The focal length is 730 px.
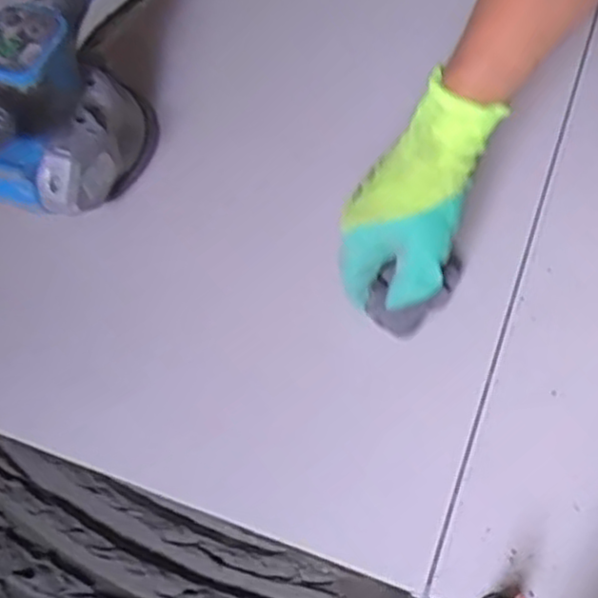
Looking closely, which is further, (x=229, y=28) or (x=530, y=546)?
(x=229, y=28)

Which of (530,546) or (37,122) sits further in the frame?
(37,122)

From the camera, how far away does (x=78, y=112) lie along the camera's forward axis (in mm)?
522

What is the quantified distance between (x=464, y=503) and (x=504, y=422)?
6.1 centimetres

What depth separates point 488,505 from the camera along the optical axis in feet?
1.49

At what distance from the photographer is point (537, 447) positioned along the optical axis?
47.3 centimetres

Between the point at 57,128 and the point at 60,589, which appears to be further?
the point at 57,128

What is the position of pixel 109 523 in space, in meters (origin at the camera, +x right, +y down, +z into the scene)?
(-0.119, 0.143, 0.471)

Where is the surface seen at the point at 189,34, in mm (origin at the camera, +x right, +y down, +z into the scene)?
(-95, -230, 652)

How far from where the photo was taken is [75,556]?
1.512ft

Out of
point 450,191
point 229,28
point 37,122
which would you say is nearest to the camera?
point 450,191

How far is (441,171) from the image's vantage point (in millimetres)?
434

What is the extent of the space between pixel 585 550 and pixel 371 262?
22.4 centimetres

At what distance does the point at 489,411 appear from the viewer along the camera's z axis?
478 mm

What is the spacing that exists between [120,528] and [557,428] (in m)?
0.29

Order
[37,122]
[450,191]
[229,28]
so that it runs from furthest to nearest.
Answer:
1. [229,28]
2. [37,122]
3. [450,191]

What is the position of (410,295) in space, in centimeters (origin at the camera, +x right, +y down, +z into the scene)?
(7.2, -0.2, 46.1)

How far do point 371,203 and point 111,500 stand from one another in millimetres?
251

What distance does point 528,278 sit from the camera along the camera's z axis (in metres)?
0.52

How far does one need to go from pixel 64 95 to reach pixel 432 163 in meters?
0.26

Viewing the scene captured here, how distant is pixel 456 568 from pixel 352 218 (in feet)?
0.74

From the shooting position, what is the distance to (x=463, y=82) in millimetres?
423

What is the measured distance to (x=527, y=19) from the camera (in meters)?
0.40
